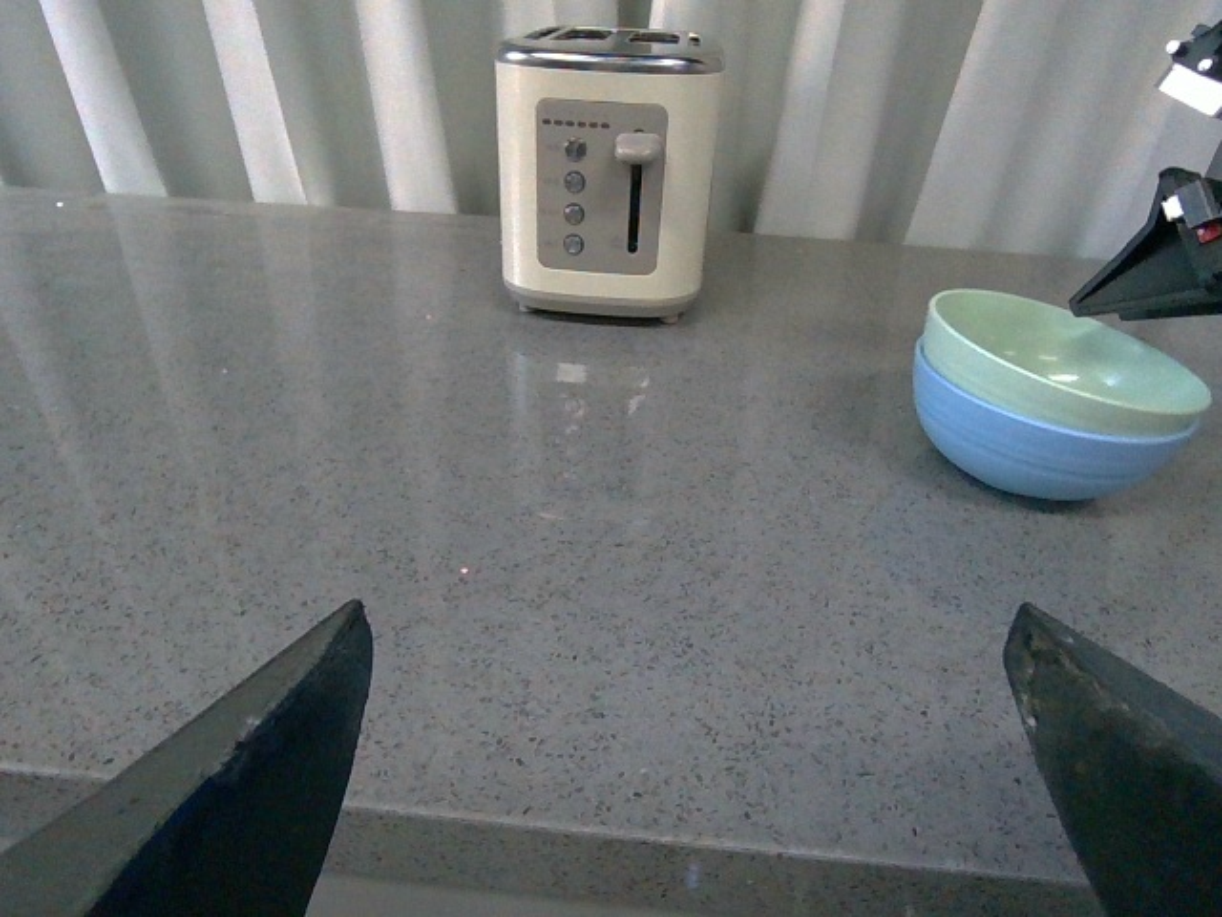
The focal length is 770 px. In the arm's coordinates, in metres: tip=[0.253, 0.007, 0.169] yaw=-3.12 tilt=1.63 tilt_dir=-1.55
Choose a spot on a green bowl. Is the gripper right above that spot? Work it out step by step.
Green bowl: at (1028, 333)
Where the gripper would land: below the image
Error right in the image ≈ 0.232 m
Error up in the image ≈ 0.341 m
Image right, in the arm's axes = (cos(yaw), sin(yaw)) = (cos(-3.12), sin(-3.12)) = (-1.000, -0.022)
Image up, in the arm's axes = (-sin(yaw), cos(yaw)) = (0.022, -1.000)
Move = error right * image right + error up * image up = 0.232 * (-1.000, -0.022) + 0.341 * (0.022, -1.000) = (-0.224, -0.346) m
New position = tip + move = (0.253, 0.007) + (-0.224, -0.346) = (0.029, -0.339) m
Distance to move = sqrt((-0.224)^2 + (-0.346)^2) = 0.412 m
Lined up (within 0.02 m)? 0.412 >= 0.02, so no
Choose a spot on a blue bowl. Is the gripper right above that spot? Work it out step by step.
Blue bowl: at (1024, 457)
Where the gripper would land: below the image
Error right in the image ≈ 0.189 m
Error up in the image ≈ 0.240 m
Image right, in the arm's axes = (cos(yaw), sin(yaw)) = (cos(-3.12), sin(-3.12)) = (-1.000, -0.022)
Image up, in the arm's axes = (-sin(yaw), cos(yaw)) = (0.022, -1.000)
Move = error right * image right + error up * image up = 0.189 * (-1.000, -0.022) + 0.240 * (0.022, -1.000) = (-0.184, -0.244) m
New position = tip + move = (0.253, 0.007) + (-0.184, -0.244) = (0.069, -0.237) m
Distance to move = sqrt((-0.184)^2 + (-0.244)^2) = 0.306 m
Lined up (within 0.02 m)? 0.306 >= 0.02, so no
